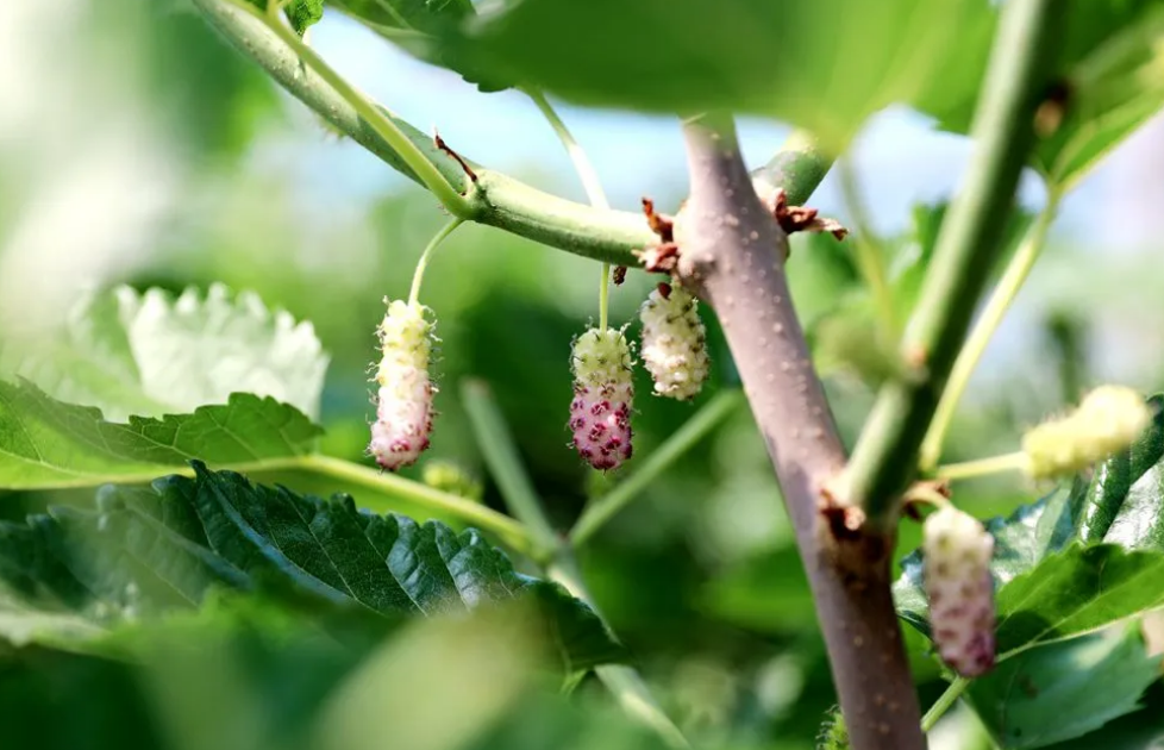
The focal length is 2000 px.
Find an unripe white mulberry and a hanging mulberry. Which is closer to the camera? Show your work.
Unripe white mulberry: at (402, 387), depth ≈ 32.5 cm
Hanging mulberry: at (959, 589), depth ≈ 26.8 cm
Comparison: 26.8 < 32.5
Closer: hanging mulberry
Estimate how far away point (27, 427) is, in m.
0.374
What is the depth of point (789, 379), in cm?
28.1
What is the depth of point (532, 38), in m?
0.235
